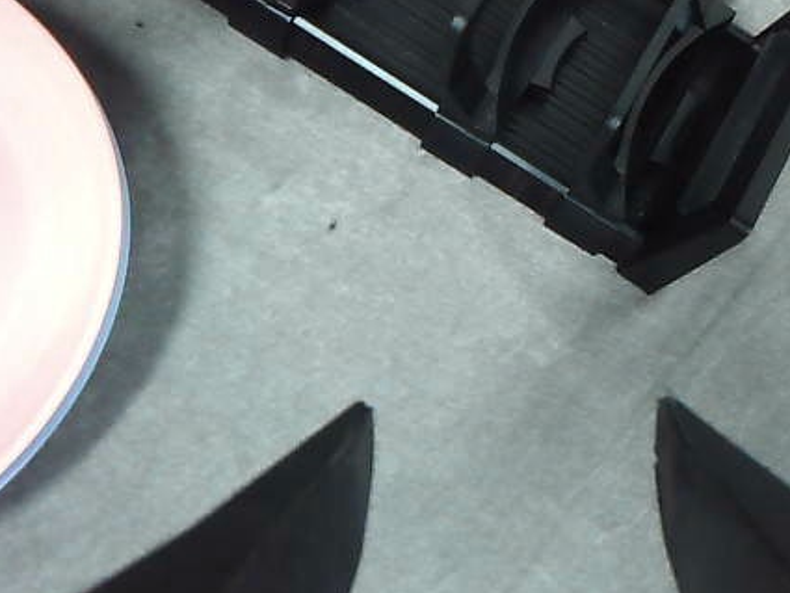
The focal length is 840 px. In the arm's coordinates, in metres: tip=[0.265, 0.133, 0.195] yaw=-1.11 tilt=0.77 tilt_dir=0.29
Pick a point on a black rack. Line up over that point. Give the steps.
Black rack: pixel (474, 6)
Going straight down, the gripper lands at: (422, 507)
Gap right in the picture ≈ 0.001 m
Gap up in the picture ≈ 0.139 m
Picture right, in the arm's axes = (cos(yaw), sin(yaw)) = (cos(-1.11), sin(-1.11)) = (0.445, -0.896)
Picture up, in the arm's axes = (-sin(yaw), cos(yaw)) = (0.896, 0.445)
Move = gap right · picture right + gap up · picture up = 0.001 · (0.445, -0.896) + 0.139 · (0.896, 0.445) = (0.125, 0.061) m
Goal = tip + move = (0.265, 0.133) + (0.125, 0.061) = (0.390, 0.194) m
Length of the move = √(0.125² + 0.061²) = 0.139 m
Lined up to begin with (within 0.02 m)? 0.139 ≥ 0.02, so no
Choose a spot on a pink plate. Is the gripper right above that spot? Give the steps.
Pink plate: pixel (17, 184)
Going straight down, the gripper lands at: (422, 507)
Gap right in the picture ≈ -0.139 m
Gap up in the picture ≈ 0.096 m
Picture right, in the arm's axes = (cos(yaw), sin(yaw)) = (cos(-1.11), sin(-1.11)) = (0.445, -0.896)
Picture up, in the arm's axes = (-sin(yaw), cos(yaw)) = (0.896, 0.445)
Move = gap right · picture right + gap up · picture up = -0.139 · (0.445, -0.896) + 0.096 · (0.896, 0.445) = (0.024, 0.167) m
Goal = tip + move = (0.265, 0.133) + (0.024, 0.167) = (0.289, 0.300) m
Length of the move = √(0.024² + 0.167²) = 0.169 m
Lined up (within 0.02 m)? 0.169 ≥ 0.02, so no
